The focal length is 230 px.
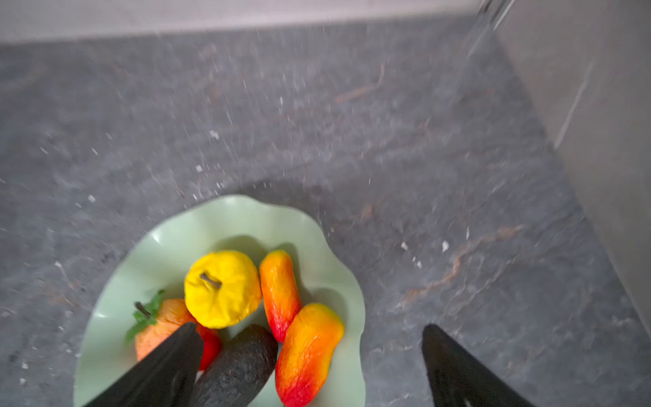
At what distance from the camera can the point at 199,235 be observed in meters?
0.225

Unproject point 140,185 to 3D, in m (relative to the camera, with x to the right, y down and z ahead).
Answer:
(-0.234, -0.022, 0.300)

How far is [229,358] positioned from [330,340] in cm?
8.7

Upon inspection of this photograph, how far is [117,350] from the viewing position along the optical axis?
7.65 inches

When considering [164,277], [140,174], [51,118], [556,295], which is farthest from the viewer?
[51,118]

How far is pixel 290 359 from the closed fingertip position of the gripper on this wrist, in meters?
0.106

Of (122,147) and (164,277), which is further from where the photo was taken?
(122,147)

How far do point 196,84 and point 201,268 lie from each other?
0.961 ft

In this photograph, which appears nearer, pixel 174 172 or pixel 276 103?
pixel 174 172

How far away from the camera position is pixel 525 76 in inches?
14.36

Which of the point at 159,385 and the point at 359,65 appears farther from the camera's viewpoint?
the point at 359,65

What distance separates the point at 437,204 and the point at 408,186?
0.041 meters

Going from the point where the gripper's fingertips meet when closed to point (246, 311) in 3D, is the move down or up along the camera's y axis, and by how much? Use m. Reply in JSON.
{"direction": "down", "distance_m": 0.036}

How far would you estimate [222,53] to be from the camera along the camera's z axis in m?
0.387

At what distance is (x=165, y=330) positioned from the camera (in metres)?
0.189

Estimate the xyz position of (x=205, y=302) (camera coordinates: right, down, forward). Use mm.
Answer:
(-95, 78, 192)

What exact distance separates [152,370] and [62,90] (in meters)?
0.503

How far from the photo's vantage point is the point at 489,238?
0.277 m

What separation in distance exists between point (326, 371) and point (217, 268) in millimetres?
121

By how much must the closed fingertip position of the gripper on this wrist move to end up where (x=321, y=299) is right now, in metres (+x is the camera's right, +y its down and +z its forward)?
(0.003, 0.035, 0.122)

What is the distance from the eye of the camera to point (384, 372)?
22.8cm

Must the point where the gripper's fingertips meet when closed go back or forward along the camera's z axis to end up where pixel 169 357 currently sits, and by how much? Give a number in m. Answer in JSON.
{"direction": "back", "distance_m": 0.019}

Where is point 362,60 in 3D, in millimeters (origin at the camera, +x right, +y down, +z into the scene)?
(75, -223, 382)

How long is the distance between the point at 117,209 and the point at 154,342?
0.186 metres

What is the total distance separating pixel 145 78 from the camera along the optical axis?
14.43 inches

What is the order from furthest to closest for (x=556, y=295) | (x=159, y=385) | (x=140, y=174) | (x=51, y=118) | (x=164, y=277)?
1. (x=51, y=118)
2. (x=140, y=174)
3. (x=556, y=295)
4. (x=164, y=277)
5. (x=159, y=385)

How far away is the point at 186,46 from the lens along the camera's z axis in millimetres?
393
